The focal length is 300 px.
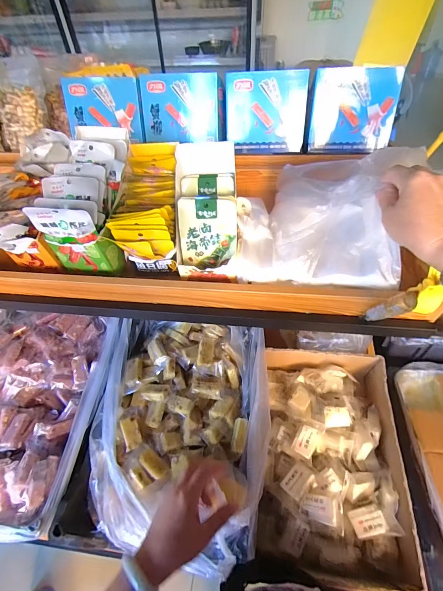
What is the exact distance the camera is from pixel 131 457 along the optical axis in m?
0.621

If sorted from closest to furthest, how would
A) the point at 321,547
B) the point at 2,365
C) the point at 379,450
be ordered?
the point at 321,547 → the point at 379,450 → the point at 2,365

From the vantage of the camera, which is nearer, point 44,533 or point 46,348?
point 44,533

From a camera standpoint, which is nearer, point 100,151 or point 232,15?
point 100,151

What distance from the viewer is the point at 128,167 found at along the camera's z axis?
53.3 centimetres

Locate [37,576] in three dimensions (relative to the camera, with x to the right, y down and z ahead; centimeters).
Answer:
(-67.4, 102.9, 110.7)

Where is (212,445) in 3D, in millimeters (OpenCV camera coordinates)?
(-19, 313, 630)

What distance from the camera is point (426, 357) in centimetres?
79.5

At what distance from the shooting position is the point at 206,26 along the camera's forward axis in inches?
79.79

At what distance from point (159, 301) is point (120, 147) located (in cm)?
27.2

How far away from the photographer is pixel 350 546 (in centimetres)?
55.6

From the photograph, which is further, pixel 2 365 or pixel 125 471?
pixel 2 365

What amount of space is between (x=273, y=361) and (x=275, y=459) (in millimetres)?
212

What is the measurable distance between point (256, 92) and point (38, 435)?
2.810 feet

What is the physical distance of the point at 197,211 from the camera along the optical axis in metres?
0.468

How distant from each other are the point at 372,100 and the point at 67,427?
95.0 centimetres

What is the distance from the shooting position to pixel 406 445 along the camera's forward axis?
665 mm

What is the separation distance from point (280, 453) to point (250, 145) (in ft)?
2.246

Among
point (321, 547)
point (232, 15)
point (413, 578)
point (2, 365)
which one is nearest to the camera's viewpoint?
point (413, 578)

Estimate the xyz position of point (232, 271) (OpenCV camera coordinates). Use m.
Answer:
(0.018, -0.040, 0.489)

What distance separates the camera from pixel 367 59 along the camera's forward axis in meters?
0.803

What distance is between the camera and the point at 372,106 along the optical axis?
0.608 meters

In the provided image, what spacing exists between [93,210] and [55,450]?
1.821ft
